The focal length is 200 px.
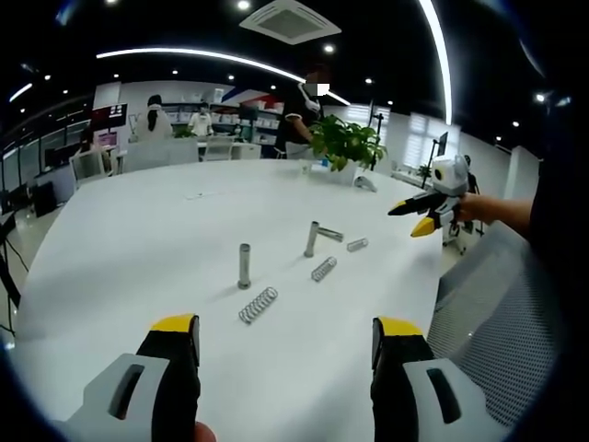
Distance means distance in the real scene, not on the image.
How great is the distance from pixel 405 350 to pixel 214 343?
0.162m

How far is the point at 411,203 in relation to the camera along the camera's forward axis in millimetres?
360

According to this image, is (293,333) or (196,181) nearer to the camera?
(293,333)

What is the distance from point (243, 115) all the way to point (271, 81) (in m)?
1.785

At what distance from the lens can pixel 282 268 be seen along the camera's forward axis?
0.910ft

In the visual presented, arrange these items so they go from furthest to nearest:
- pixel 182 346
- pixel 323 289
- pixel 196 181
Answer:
pixel 196 181 → pixel 323 289 → pixel 182 346

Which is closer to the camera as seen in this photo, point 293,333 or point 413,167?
point 293,333

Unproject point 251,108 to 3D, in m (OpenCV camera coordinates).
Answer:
(-0.803, -2.403, 3.335)

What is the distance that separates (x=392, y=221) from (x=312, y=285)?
41.3 cm

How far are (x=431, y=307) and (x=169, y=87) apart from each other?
5.214 metres

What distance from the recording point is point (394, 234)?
451mm

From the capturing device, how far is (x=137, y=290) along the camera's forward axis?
0.178 meters

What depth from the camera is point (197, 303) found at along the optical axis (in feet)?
0.626

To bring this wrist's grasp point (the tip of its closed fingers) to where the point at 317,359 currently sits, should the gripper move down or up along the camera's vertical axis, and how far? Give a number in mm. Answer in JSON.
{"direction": "down", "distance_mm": 66}

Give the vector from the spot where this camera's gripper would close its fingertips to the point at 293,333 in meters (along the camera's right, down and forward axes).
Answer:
(-0.002, 0.050, 0.063)

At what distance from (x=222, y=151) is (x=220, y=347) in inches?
123.79

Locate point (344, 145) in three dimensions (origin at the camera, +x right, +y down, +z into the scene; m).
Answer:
(0.238, -0.371, 0.797)

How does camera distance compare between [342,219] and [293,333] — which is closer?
[293,333]

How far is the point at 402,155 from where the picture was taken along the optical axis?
3.967 m

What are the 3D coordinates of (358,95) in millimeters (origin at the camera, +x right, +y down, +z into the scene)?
(1761, -3487, 4049)

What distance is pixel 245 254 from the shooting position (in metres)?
0.207

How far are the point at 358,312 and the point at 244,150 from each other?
3280mm

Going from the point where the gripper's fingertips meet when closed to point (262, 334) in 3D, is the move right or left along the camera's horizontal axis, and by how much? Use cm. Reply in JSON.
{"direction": "left", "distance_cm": 3.2}

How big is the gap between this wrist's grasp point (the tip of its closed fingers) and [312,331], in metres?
0.088

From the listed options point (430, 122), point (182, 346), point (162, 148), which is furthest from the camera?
point (430, 122)

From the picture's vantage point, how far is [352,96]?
4181 millimetres

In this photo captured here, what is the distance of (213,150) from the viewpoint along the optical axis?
2703mm
